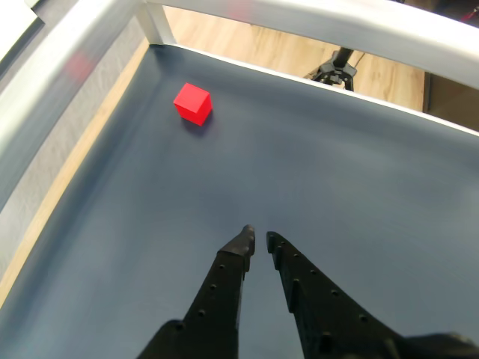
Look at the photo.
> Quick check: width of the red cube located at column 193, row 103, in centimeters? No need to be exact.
4 cm
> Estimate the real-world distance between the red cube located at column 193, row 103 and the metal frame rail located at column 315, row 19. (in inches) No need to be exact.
5 in
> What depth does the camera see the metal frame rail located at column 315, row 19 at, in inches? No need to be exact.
6 in
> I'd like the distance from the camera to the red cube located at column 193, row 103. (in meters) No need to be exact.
0.20 m
